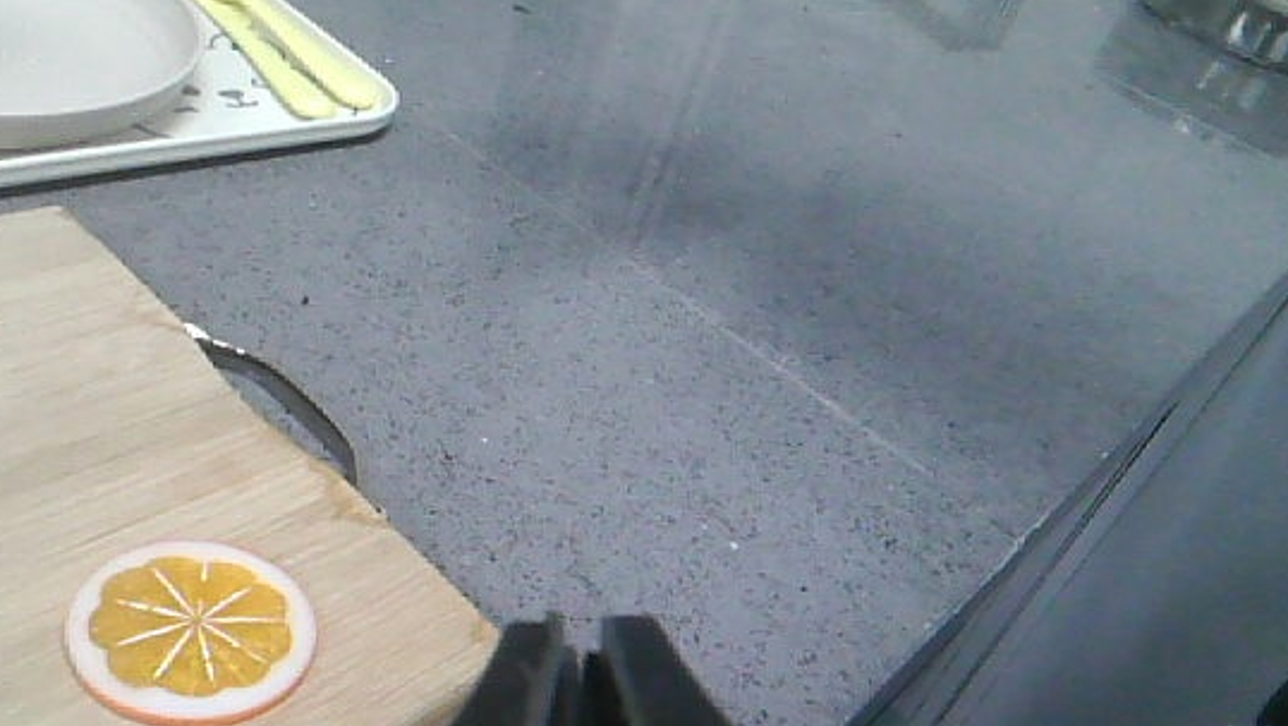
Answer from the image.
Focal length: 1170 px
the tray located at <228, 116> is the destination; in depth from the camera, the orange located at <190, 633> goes farther
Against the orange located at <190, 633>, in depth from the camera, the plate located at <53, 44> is farther.
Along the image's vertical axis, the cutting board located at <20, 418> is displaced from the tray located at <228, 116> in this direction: down.
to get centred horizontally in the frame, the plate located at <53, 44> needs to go right.
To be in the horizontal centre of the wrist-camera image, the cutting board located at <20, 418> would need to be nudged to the right.
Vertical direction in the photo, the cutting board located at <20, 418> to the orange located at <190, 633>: down.
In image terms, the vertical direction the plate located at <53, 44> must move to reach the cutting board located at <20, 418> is down.
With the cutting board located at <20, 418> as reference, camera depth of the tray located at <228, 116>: farther.
